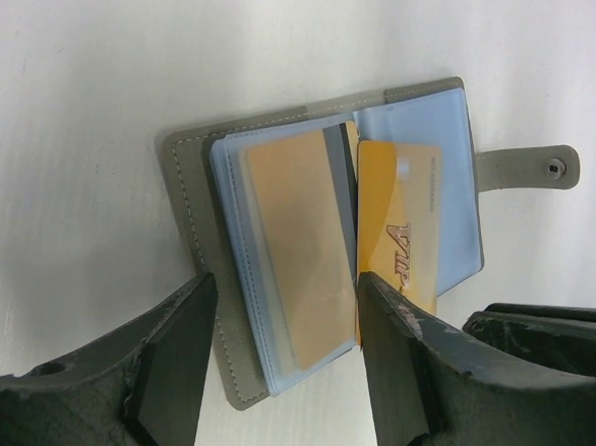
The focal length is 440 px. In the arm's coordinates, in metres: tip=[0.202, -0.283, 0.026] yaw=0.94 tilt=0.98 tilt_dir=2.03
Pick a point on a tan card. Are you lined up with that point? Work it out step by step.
Tan card: pixel (295, 238)
Where the gripper would land if it went straight down: (266, 277)
Gap right in the image: about 0.013 m
Gap up in the image: about 0.013 m
Image right, in the arm's axes = (cos(yaw), sin(yaw)) = (cos(0.94), sin(0.94)) = (0.590, 0.808)
Image up, in the arm's axes = (-sin(yaw), cos(yaw)) = (-0.808, 0.590)
Move = gap right * image right + gap up * image up = 0.013 * (0.590, 0.808) + 0.013 * (-0.808, 0.590) = (-0.003, 0.018) m
Target = tip + move = (0.202, -0.283) + (-0.003, 0.018) = (0.199, -0.265) m
Distance to move = sqrt((-0.003)^2 + 0.018^2) = 0.018 m
Lined up (within 0.02 m)? 0.018 < 0.02, so yes
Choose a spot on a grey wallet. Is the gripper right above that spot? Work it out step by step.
Grey wallet: pixel (192, 196)
Where the gripper would land if it went straight down: (266, 277)
Gap right in the image: about -0.023 m
Gap up in the image: about 0.029 m
Image right, in the arm's axes = (cos(yaw), sin(yaw)) = (cos(0.94), sin(0.94)) = (0.590, 0.808)
Image up, in the arm's axes = (-sin(yaw), cos(yaw)) = (-0.808, 0.590)
Move = gap right * image right + gap up * image up = -0.023 * (0.590, 0.808) + 0.029 * (-0.808, 0.590) = (-0.037, -0.001) m
Target = tip + move = (0.202, -0.283) + (-0.037, -0.001) = (0.165, -0.284) m
Distance to move = sqrt((-0.037)^2 + (-0.001)^2) = 0.037 m
Lined up (within 0.02 m)? 0.037 >= 0.02, so no
